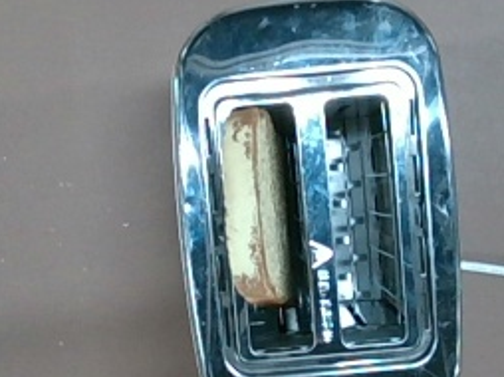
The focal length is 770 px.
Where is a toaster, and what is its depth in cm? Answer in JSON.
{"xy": [310, 127], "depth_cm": 42.7}
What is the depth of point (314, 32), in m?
0.417
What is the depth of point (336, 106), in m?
0.436
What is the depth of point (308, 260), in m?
0.435
